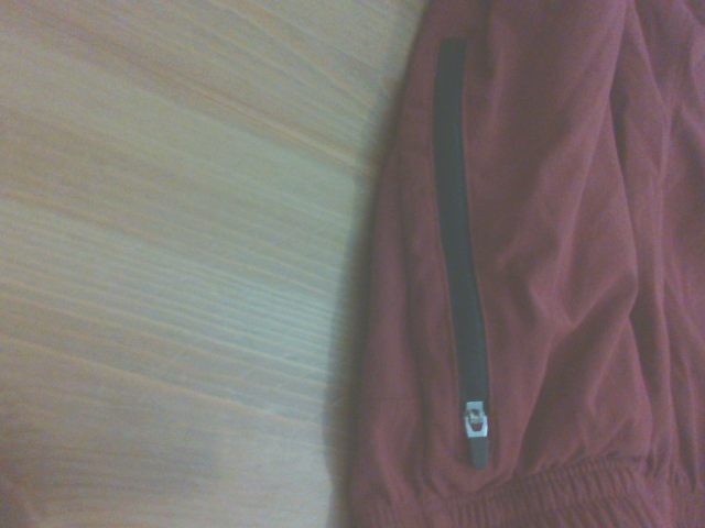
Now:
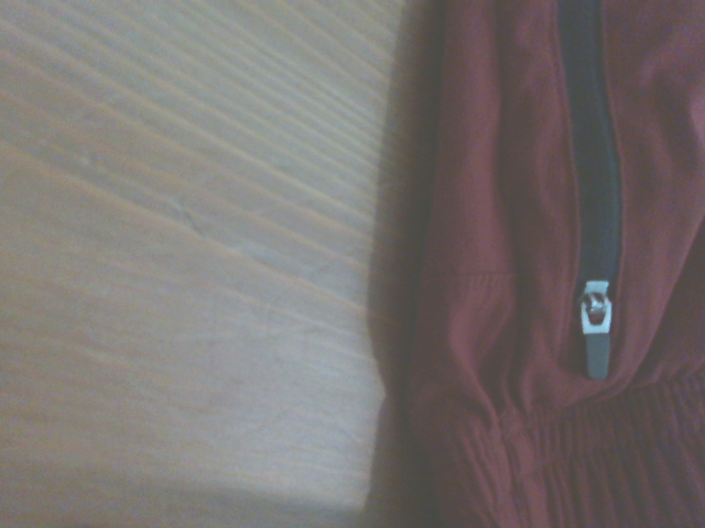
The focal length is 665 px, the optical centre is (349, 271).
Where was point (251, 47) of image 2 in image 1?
[267, 295]
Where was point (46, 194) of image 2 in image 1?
[167, 399]
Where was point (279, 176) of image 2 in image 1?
[289, 363]
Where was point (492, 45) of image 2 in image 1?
[413, 263]
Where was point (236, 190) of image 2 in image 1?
[265, 376]
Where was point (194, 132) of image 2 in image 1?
[239, 349]
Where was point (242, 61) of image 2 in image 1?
[263, 304]
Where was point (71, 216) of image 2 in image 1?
[179, 408]
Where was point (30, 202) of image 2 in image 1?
[160, 405]
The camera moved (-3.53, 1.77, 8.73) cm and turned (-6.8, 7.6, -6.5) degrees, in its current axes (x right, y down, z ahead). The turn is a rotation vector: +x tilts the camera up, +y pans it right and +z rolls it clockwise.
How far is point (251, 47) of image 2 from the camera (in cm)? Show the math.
Match in image 1: (267, 295)
Lens distortion: small
Without the rotation = (267, 295) rotated by (6.8, -7.6, 6.5) degrees = (177, 201)
Parallax in y = 201 − 47 = 154 px
Pixels from centre = 201 − 271 = -70 px
Depth = (focal length × move down − pixels from centre × move ahead) ÷ parallax = (665 × 1.77 − (-70) × 8.73) ÷ 154 = (1177.05 − (-611.1)) ÷ 154 = 1788.15 ÷ 154 = 11.6 cm
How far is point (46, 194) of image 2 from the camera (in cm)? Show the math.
Match in image 1: (167, 399)
Lens distortion: small
Without the rotation = (167, 399) rotated by (6.8, -7.6, 6.5) degrees = (62, 296)
Parallax in y = 296 − 194 = 102 px
Pixels from centre = 296 − 271 = 25 px
Depth = (focal length × move down − pixels from centre × move ahead) ÷ parallax = (665 × 1.77 − 25 × 8.73) ÷ 102 = (1177.05 − 218.25) ÷ 102 = 958.8 ÷ 102 = 9.4 cm
